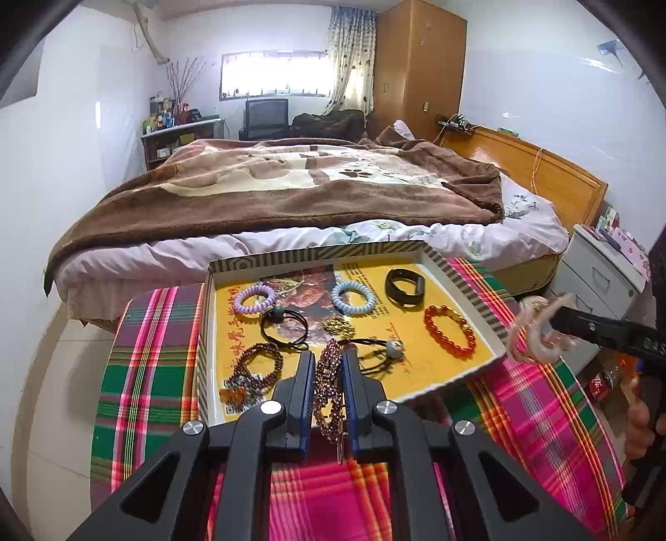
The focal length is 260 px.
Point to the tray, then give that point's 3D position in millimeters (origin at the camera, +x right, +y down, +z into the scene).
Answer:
[430,361], at (107, 75, 254)

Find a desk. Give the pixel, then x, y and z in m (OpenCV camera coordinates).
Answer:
(175, 136), at (-1.430, -1.433, 1.718)

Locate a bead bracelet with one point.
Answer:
(450,336)

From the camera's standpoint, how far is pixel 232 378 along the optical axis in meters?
0.214

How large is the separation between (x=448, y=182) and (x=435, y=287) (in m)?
0.982

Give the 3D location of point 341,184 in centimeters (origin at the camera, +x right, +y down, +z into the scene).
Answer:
(3.9, -35.9, 81.1)

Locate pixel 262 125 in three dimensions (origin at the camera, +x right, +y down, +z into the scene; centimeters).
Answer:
(-65.6, -160.5, 202.9)

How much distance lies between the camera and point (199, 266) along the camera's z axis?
0.475 meters

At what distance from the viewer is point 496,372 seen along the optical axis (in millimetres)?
245

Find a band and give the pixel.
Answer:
[405,286]

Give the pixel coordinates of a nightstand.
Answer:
[595, 283]

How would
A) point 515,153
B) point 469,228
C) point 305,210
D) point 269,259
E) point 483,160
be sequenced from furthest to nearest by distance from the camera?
point 483,160 > point 515,153 > point 469,228 > point 305,210 > point 269,259

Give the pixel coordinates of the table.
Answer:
[541,416]

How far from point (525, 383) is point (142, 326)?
47.8 cm

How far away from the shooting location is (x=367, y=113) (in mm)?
2111

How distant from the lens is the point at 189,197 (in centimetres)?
63.5

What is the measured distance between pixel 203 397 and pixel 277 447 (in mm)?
152

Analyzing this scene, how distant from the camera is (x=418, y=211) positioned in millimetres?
746

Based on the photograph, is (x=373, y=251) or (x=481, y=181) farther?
(x=481, y=181)

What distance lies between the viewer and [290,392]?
9.0cm

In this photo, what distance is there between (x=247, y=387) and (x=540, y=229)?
1131mm

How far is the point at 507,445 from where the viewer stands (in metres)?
0.174

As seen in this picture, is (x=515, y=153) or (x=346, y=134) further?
(x=346, y=134)
